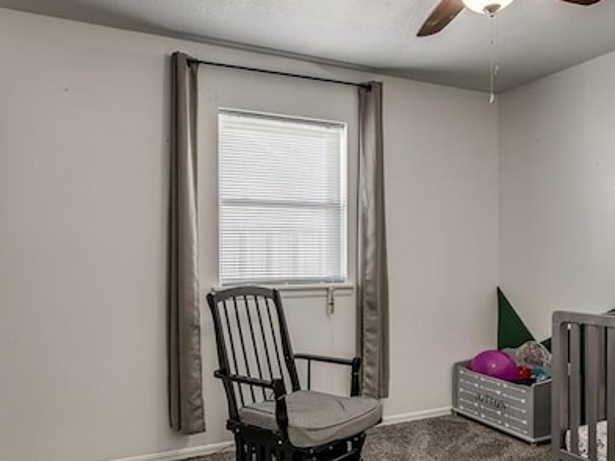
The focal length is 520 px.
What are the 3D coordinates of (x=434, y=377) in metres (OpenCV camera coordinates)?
(0.92, 1.07, 3.73)

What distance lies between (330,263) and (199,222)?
0.94m

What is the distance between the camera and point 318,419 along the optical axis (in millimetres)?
2339

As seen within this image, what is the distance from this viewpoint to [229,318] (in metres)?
3.06

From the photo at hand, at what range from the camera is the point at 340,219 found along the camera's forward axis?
3.54m

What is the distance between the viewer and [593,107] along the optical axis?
3423mm

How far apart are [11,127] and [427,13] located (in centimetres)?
221

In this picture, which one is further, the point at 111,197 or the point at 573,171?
the point at 573,171

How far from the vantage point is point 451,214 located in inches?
153

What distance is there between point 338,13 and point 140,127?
48.5 inches

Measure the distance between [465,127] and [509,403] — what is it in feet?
6.59

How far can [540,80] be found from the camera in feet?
12.5

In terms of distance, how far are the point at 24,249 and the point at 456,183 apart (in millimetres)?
2877

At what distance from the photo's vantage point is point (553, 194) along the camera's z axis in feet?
12.0

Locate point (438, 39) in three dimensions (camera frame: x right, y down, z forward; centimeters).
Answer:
(76, -110, 313)

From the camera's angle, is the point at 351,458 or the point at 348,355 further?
the point at 348,355

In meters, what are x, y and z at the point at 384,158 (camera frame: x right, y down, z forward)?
(0.52, -0.48, 3.63)

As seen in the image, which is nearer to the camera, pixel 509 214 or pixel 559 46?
pixel 559 46

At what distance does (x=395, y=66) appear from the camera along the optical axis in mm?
3566

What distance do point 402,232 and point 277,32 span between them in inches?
60.9

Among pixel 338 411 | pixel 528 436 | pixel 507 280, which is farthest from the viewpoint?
pixel 507 280

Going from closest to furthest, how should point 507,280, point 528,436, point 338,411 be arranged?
point 338,411 → point 528,436 → point 507,280

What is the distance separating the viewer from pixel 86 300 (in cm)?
277
